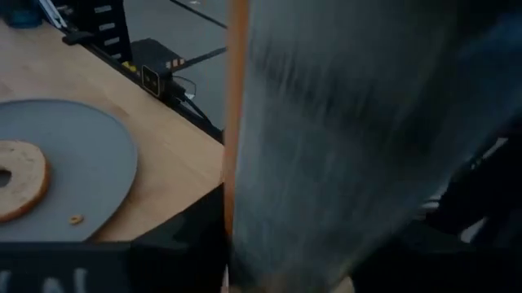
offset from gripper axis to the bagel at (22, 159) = Left: 29.5 cm, down: 6.1 cm.
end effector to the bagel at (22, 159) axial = 18.9 cm.
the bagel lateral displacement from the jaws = Left: 29.5 cm.
